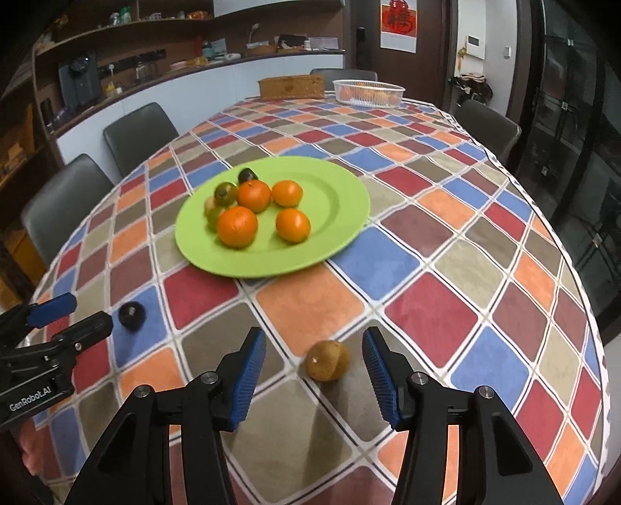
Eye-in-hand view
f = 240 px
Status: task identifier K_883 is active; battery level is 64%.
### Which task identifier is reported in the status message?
K_883

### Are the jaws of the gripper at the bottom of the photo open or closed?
They are open.

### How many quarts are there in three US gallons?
There are 12 quarts in three US gallons.

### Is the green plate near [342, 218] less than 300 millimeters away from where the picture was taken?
yes

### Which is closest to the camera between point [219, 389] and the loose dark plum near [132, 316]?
point [219, 389]

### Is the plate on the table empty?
No, the plate has several pieces of fruit on it.

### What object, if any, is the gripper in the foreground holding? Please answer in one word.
Nothing

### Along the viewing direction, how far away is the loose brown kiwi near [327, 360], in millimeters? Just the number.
135

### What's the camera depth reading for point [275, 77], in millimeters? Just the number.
753

